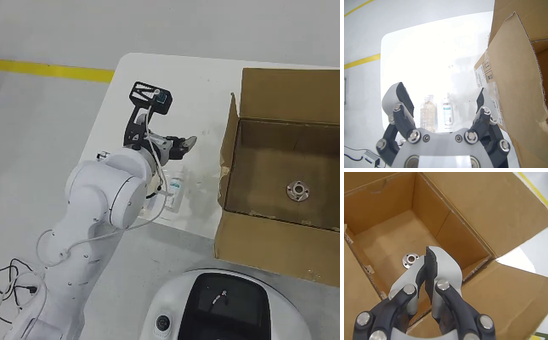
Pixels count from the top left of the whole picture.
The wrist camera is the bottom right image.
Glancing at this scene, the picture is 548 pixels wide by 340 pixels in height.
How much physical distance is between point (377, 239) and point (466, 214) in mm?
281

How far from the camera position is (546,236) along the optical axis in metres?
1.67

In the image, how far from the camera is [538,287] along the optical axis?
19.8cm

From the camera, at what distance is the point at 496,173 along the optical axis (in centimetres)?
24.2

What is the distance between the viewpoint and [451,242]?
0.38 m

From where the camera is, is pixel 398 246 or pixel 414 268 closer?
pixel 414 268

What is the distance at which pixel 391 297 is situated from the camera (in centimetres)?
7.7

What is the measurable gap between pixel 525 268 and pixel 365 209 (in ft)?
1.92

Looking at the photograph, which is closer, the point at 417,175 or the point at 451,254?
the point at 417,175

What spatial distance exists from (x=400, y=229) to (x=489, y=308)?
0.35m

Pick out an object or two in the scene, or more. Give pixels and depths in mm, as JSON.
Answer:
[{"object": "cardboard box", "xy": [432, 202], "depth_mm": 334}, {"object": "metal flange", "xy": [409, 259], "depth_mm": 381}]

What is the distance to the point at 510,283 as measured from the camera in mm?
218

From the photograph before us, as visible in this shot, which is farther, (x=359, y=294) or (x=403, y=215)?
(x=403, y=215)

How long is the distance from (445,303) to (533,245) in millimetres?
1785

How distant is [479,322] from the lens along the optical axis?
7.1 cm

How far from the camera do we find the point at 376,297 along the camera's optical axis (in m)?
0.19

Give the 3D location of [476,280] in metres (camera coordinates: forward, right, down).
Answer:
(0.247, 0.057, 0.047)

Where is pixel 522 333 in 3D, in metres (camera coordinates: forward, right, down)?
(0.149, 0.088, 0.090)
